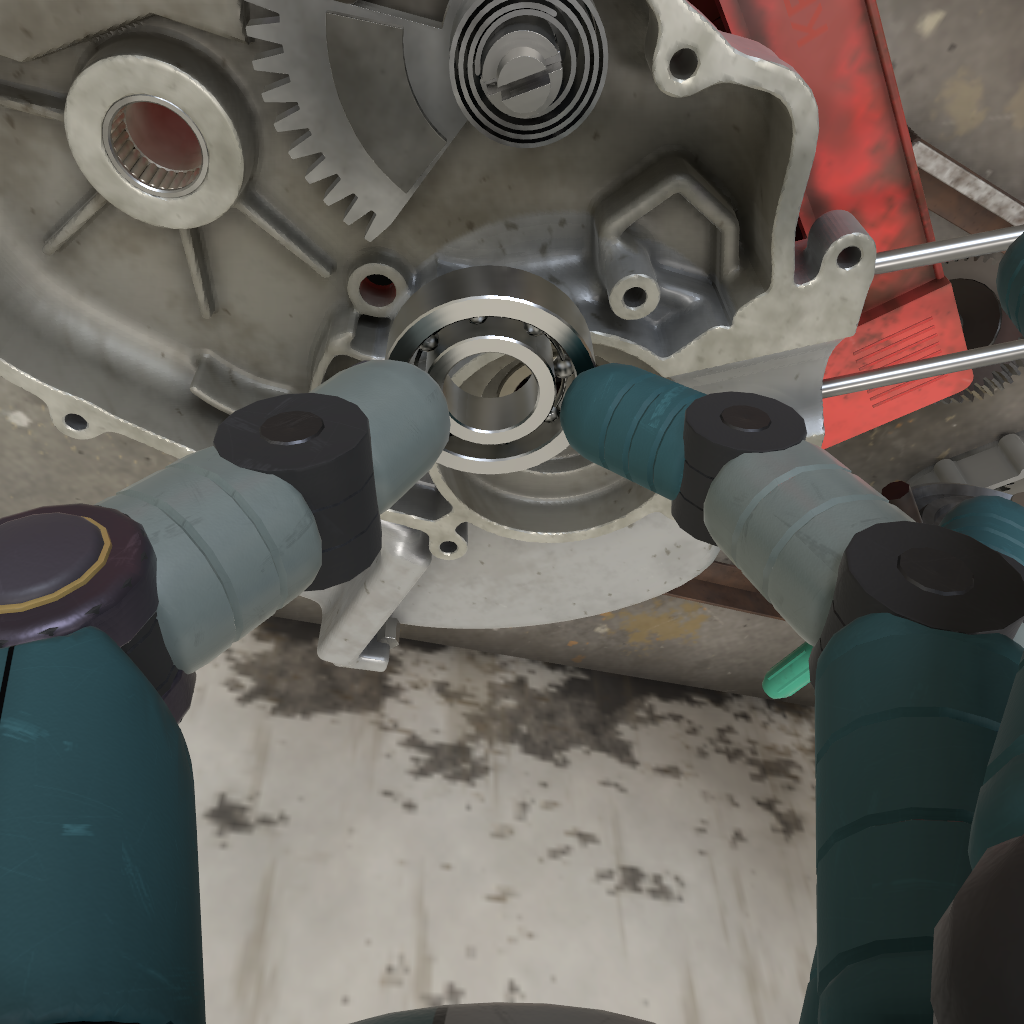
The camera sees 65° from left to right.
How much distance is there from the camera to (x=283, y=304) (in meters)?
0.286

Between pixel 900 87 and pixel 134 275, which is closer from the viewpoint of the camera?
pixel 134 275

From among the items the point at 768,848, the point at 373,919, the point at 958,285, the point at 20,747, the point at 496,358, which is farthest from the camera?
the point at 768,848

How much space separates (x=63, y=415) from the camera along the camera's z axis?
272 millimetres

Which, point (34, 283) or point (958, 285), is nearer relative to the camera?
point (34, 283)

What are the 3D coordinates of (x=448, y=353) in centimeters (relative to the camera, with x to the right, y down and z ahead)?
(-1.6, -4.0, 20.1)

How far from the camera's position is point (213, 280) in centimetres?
27.8

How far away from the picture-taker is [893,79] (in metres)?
0.280

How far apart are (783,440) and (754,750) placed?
0.795m

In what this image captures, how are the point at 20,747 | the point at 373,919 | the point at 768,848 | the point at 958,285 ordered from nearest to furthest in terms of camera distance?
the point at 20,747 → the point at 958,285 → the point at 373,919 → the point at 768,848

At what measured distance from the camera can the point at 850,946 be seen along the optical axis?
91 millimetres

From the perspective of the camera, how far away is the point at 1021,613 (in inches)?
4.89

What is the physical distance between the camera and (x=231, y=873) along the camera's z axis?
2.051ft

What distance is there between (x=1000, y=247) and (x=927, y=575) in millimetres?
190

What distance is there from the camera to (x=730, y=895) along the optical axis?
2.470 ft

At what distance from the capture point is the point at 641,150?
25.2cm

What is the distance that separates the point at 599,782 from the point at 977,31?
65.6cm

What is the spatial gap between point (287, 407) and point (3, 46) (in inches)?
5.85

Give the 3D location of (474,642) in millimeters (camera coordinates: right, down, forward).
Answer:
(-39, 136, 840)

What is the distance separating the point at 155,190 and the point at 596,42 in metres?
0.135

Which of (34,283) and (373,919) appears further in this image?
(373,919)

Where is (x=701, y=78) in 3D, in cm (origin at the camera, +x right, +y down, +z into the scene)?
(4.8, -11.0, 20.4)

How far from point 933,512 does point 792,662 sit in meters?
0.119
